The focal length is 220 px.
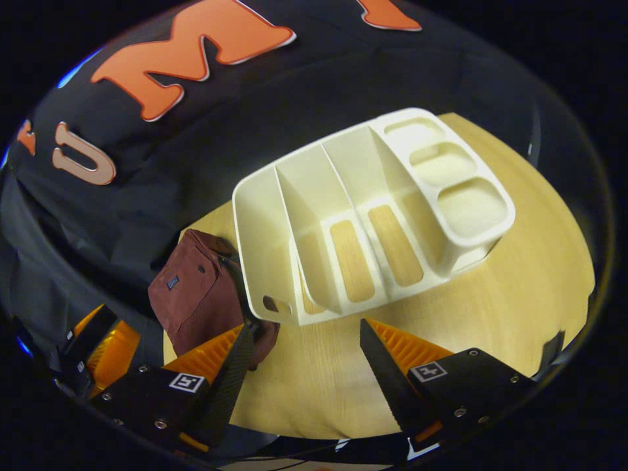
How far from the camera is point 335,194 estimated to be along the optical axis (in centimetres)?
38.0

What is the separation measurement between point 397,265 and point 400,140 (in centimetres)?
21.3

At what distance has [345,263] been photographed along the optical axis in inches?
14.25

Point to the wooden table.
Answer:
(504, 307)

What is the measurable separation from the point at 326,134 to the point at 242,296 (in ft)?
1.593

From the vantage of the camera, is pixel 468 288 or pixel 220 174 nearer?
pixel 468 288

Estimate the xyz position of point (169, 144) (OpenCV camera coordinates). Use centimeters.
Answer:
(-35.4, -26.5, 38.7)

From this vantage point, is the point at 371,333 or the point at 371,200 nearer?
the point at 371,333

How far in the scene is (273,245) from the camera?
15.43 inches

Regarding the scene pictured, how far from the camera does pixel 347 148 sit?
304mm

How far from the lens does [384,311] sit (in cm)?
29.0

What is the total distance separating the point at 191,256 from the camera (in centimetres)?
43.4

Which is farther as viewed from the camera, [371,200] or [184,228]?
[184,228]

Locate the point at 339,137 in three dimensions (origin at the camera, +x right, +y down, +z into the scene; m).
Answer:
(0.042, -0.168, 0.286)

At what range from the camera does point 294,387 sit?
0.274m

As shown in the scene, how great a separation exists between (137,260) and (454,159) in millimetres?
969

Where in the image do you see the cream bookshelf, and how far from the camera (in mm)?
[366,209], 399 mm

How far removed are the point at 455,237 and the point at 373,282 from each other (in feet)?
0.587

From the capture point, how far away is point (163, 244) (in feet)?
2.425
